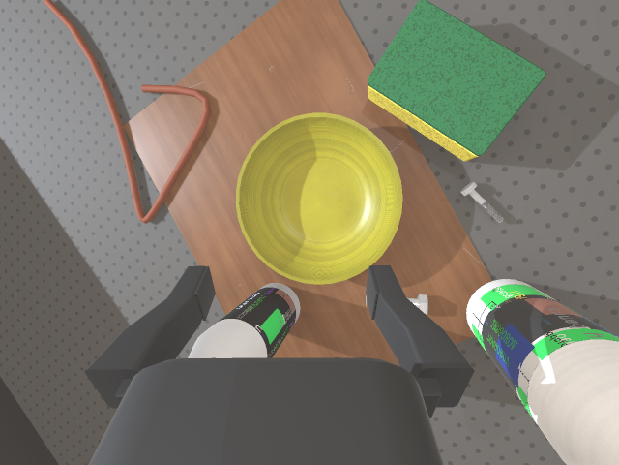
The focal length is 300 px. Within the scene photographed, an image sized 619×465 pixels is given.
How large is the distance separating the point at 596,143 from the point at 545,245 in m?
0.081

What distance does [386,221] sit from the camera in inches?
9.37

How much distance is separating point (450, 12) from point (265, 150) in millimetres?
178

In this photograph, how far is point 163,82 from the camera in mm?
293

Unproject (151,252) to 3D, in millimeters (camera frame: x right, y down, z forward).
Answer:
(-166, 21, 318)

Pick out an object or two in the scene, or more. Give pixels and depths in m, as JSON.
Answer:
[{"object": "bottle", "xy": [251, 326], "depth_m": 0.200}, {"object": "sponge", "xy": [452, 81], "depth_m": 0.202}, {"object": "bowl", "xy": [319, 199], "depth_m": 0.267}, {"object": "bolt", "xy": [481, 201], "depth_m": 0.236}]

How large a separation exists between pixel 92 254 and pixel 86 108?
0.506ft

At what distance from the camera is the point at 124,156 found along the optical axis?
30.2 centimetres

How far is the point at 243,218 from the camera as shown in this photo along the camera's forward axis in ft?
0.835

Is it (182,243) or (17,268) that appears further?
(17,268)

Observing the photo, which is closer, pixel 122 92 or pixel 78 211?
pixel 122 92

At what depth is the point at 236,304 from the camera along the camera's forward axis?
301 millimetres

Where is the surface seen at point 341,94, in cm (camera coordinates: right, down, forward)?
(2.7, -11.7, 25.6)

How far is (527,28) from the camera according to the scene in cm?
22.4

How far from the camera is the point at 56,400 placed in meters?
0.372

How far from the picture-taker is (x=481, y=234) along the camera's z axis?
24.6cm

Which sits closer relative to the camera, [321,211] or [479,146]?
[479,146]

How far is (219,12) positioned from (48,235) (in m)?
0.305
